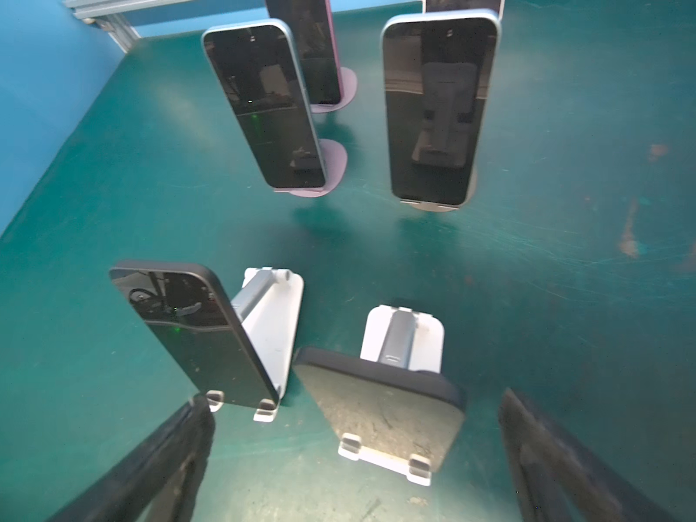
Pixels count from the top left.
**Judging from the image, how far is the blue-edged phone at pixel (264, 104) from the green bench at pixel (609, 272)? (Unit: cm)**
Approximately 32.0 cm.

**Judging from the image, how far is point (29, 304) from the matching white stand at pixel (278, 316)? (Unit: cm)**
Approximately 34.9 cm.

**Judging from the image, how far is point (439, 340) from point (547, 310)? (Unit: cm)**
Approximately 9.2 cm.

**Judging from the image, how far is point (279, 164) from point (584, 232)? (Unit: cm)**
Approximately 29.2 cm.

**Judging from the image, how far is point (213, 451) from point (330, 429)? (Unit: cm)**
Approximately 10.7 cm.

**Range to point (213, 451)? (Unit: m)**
Approximately 0.268 m.

